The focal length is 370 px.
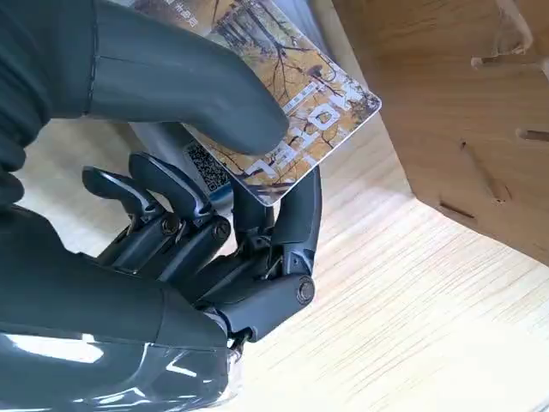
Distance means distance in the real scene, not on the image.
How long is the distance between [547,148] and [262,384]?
0.20 meters

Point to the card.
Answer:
[280, 73]

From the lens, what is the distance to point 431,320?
26.3 centimetres

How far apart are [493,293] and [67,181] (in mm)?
291

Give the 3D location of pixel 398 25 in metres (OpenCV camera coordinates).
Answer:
(0.046, -0.068, 0.138)

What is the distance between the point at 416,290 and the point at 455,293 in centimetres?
3.7

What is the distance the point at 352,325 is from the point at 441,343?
0.281 feet

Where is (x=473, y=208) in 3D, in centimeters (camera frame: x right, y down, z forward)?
(8.6, 0.1, 15.7)

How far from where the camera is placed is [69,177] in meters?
0.18

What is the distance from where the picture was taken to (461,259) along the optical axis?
0.822 feet

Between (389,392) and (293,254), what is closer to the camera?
(293,254)

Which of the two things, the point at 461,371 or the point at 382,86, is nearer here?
the point at 382,86

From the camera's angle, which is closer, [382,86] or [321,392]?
[382,86]

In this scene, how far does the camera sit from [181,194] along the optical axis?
147 millimetres

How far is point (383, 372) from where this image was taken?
10.50 inches

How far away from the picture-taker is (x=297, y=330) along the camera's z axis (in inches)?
9.02

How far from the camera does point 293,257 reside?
128 millimetres

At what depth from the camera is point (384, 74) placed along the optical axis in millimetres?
168
